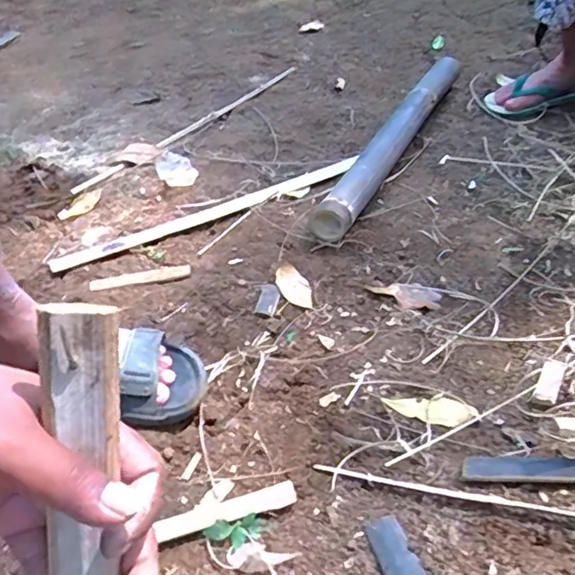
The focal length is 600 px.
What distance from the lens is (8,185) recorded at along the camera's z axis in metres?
1.09

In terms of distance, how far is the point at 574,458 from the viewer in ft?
1.88

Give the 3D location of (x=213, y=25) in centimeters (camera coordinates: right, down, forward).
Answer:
(-21.7, -76.4, 174.8)

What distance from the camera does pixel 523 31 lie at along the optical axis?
165.0 centimetres

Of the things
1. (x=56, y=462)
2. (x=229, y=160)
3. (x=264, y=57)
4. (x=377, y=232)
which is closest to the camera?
(x=56, y=462)

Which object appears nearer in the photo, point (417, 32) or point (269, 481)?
point (269, 481)

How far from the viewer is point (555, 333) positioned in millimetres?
735

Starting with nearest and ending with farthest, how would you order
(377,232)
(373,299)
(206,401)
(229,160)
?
(206,401), (373,299), (377,232), (229,160)

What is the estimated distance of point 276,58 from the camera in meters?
1.52

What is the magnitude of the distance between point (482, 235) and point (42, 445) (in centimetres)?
81.9

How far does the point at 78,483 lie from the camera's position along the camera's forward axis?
0.24 m

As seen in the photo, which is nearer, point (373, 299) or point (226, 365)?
point (226, 365)

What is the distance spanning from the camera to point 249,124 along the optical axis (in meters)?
1.28

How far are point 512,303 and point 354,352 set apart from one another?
232mm

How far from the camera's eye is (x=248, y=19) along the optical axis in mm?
1781

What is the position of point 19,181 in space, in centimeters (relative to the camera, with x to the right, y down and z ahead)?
(-49.1, -19.4, 109.8)

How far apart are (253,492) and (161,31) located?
58.61 inches

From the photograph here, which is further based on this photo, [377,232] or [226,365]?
[377,232]

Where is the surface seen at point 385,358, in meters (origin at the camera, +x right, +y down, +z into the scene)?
(0.119, 0.086, 0.730)

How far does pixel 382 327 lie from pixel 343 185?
0.26 meters

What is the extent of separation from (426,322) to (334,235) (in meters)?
0.21

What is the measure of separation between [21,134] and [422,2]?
3.737ft

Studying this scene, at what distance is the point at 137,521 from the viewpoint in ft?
0.87
